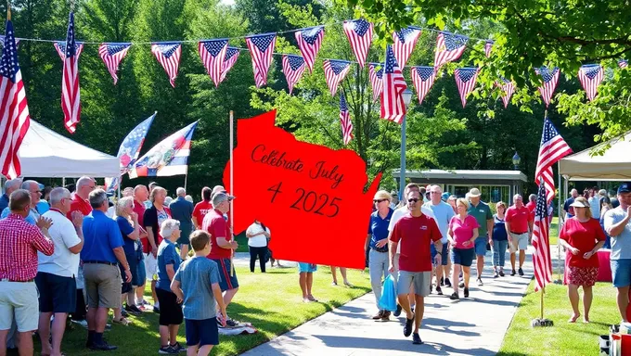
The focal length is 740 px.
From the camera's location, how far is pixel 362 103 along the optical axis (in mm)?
25312

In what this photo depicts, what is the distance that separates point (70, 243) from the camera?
26.5 feet

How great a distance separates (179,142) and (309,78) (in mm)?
8010

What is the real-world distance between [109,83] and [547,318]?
3955 cm

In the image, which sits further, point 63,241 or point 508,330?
point 508,330

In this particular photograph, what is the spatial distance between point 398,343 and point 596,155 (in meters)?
5.46

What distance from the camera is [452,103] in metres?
51.1

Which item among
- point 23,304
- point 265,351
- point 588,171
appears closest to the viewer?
point 23,304

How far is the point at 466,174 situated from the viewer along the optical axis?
3647cm

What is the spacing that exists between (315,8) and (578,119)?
103ft

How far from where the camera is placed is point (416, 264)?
9.65 m

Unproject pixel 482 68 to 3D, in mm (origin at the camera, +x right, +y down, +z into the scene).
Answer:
(2395, -1572, 10570)

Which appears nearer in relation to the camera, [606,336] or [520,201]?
[606,336]

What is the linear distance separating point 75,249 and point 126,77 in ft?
132

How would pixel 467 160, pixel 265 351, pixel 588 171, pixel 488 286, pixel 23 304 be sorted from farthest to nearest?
pixel 467 160
pixel 488 286
pixel 588 171
pixel 265 351
pixel 23 304

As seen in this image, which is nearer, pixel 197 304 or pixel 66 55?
pixel 197 304

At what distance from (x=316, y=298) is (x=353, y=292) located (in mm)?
1162

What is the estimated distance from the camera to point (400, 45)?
18172 mm

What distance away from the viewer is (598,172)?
12.8 m

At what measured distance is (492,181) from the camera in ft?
121

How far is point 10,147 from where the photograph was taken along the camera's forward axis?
29.1 ft

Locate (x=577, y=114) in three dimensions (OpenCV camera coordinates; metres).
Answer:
(5.05, -1.22, 14.23)

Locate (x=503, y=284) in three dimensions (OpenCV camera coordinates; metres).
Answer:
(4.13, 2.34, 16.25)
